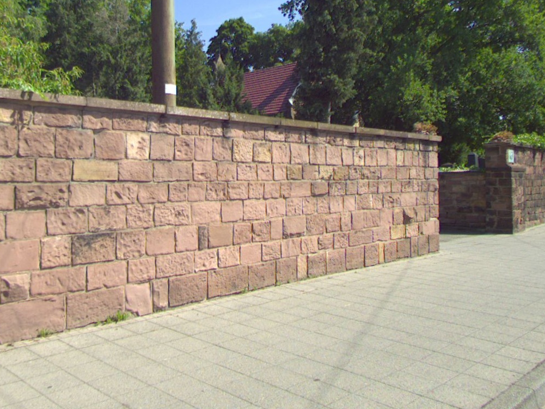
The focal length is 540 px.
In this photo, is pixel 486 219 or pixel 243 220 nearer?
pixel 243 220

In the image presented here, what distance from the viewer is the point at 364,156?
321 inches

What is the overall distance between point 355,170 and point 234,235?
261cm

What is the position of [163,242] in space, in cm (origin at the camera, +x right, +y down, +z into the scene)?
(-107, 36, 522)

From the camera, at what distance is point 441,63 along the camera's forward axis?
3116cm

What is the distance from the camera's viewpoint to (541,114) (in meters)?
29.6

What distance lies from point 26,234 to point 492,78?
29.2 metres

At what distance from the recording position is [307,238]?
23.2 ft

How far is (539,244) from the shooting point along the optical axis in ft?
38.2

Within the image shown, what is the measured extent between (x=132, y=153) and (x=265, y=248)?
2.15 meters

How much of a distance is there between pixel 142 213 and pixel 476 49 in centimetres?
3532

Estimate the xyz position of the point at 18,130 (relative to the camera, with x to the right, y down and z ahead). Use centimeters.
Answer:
(-201, -56, 399)

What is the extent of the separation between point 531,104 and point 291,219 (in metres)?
26.4

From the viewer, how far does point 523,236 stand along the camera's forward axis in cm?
1320

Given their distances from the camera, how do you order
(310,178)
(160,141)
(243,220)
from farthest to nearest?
(310,178), (243,220), (160,141)

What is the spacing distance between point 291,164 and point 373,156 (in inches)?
78.6

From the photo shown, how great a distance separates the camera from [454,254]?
9.81 metres

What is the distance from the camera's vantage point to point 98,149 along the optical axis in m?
4.60

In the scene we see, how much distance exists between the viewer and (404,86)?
26.7 metres

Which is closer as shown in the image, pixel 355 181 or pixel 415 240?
pixel 355 181

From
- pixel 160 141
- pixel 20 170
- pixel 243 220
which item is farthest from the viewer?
pixel 243 220

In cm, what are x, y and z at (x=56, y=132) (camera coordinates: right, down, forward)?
(-180, -57, 426)

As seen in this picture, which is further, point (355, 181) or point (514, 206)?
point (514, 206)
